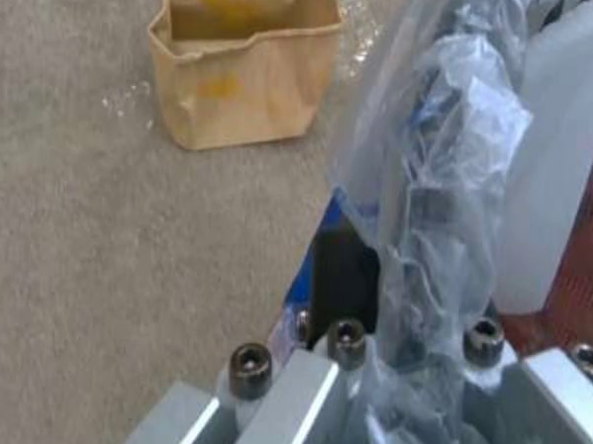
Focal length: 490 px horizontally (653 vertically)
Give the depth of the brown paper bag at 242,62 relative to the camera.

43.5 centimetres.

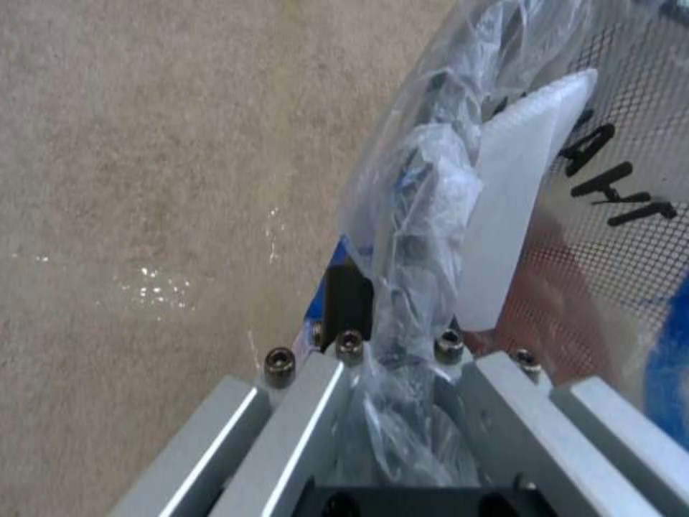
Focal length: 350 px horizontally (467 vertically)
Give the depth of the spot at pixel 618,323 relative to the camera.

19.4 centimetres.

